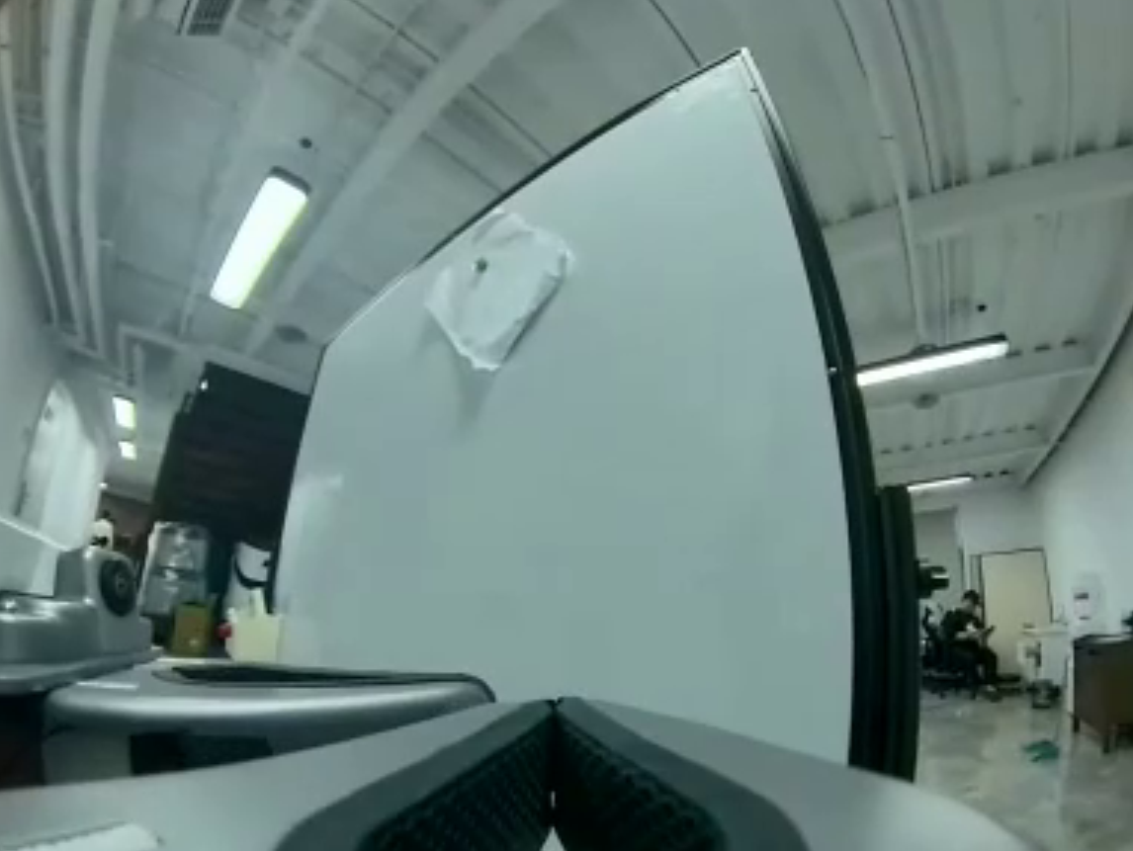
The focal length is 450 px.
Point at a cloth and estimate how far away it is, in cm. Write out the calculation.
Position in the image: (496, 292)
Edge pixels: (451, 346), (538, 225)
Apparent size = sqrt((538 - 451)^2 + (346 - 225)^2) = 149 px
True size: about 20.0 cm
Depth = focal length * true size / apparent size = 450 * 20.0 / 149 = 60.4 cm
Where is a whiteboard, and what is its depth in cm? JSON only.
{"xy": [591, 481], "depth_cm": 39.1}
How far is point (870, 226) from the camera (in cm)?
160.3
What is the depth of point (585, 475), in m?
0.40
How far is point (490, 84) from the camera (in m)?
1.25
